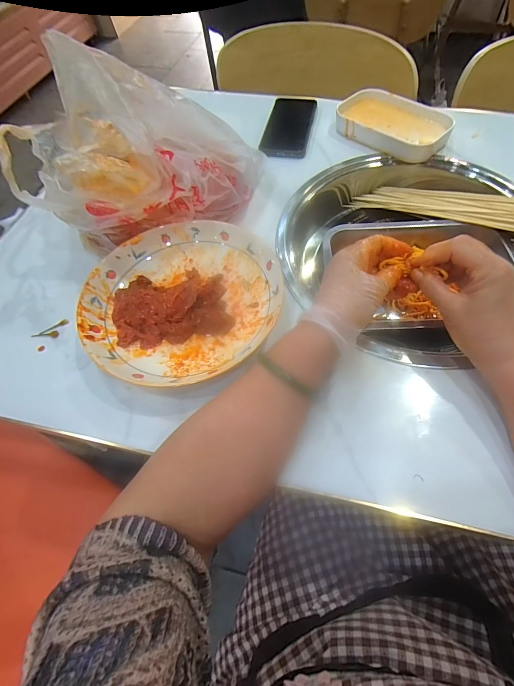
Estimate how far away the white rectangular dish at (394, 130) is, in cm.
57.1
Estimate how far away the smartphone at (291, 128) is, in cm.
59.6
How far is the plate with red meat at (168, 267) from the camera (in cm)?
39.8
